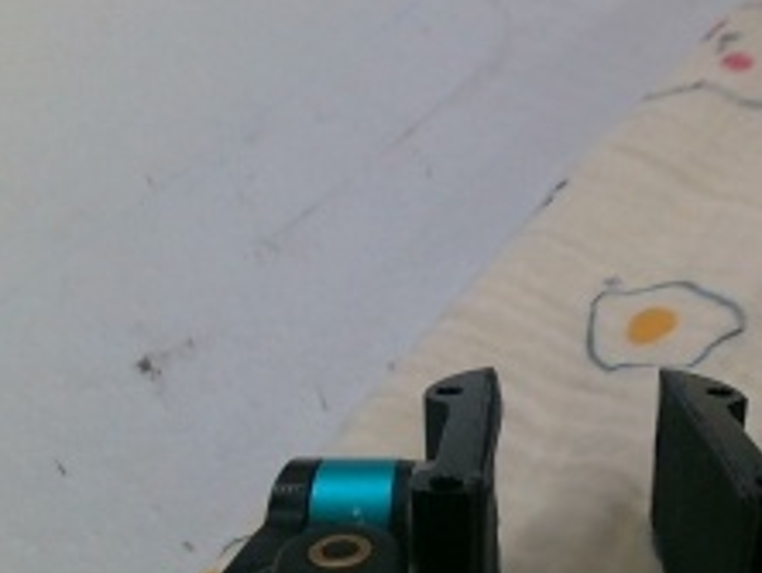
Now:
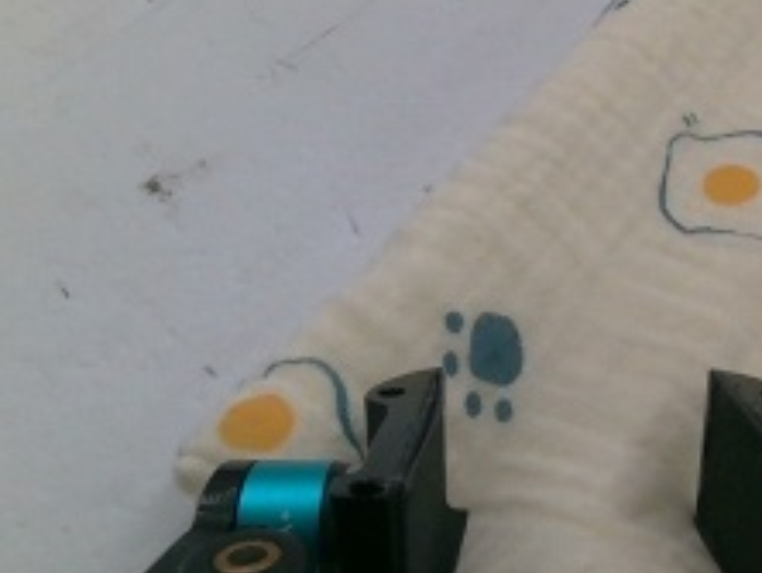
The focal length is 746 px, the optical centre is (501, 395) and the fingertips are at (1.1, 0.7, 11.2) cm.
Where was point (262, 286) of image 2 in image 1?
[238, 463]
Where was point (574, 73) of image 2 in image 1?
[501, 267]
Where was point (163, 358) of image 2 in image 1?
[146, 534]
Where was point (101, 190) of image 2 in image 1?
[98, 369]
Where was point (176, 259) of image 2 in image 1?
[163, 436]
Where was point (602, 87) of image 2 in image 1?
[526, 273]
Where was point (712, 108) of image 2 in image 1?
[633, 268]
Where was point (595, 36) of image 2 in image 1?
[523, 232]
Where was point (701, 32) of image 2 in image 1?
[619, 212]
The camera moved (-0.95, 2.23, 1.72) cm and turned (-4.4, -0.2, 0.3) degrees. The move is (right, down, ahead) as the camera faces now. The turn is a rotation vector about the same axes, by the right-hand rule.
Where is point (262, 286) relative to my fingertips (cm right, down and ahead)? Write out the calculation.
In image 1: (238, 463)
Lens distortion: small
With the camera's turn undone = (238, 463) rotated by (4.4, 0.2, -0.3) degrees = (242, 407)
Disparity in y = 407 − 286 = 121 px
Pixels from centre = 407 − 395 = 12 px
Depth = (focal length × move down − pixels from centre × move ahead) ÷ disparity = (746 × 2.23 − 12 × 1.72) ÷ 121 = (1663.58 − 20.64) ÷ 121 = 1642.94 ÷ 121 = 13.6 cm
Right of the camera = (x − centre x) × depth ÷ focal length = (262 − 501) × 13.6 ÷ 746 = -4.4 cm
Down from the camera = (y − centre y) × depth ÷ focal length = (286 − 395) × 13.6 ÷ 746 = -2.0 cm
From the fingertips = (right, down, depth) − fingertips = (-4.4, -2.0, 13.6) − (1.1, 0.7, 11.2) = (-5.5, -2.7, 2.4) cm
If I closed now, would that point be between the fingertips? no
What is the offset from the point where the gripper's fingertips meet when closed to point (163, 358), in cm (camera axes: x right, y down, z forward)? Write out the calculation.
In image 1: (146, 534)
Lens distortion: small
With the camera's turn undone = (146, 534) rotated by (4.4, 0.2, -0.3) degrees = (154, 477)
Disparity in y = 477 − 358 = 119 px
Pixels from centre = 477 − 395 = 82 px
Depth = (focal length × move down − pixels from centre × move ahead) ÷ disparity = (746 × 2.23 − 82 × 1.72) ÷ 119 = (1663.58 − 141.04) ÷ 119 = 1522.54 ÷ 119 = 12.8 cm
Right of the camera = (x − centre x) × depth ÷ focal length = (163 − 501) × 12.8 ÷ 746 = -5.8 cm
Down from the camera = (y − centre y) × depth ÷ focal length = (358 − 395) × 12.8 ÷ 746 = -0.6 cm
From the fingertips = (right, down, depth) − fingertips = (-5.8, -0.6, 12.8) − (1.1, 0.7, 11.2) = (-6.9, -1.3, 1.6) cm
If I closed now, would that point be between the fingertips? no
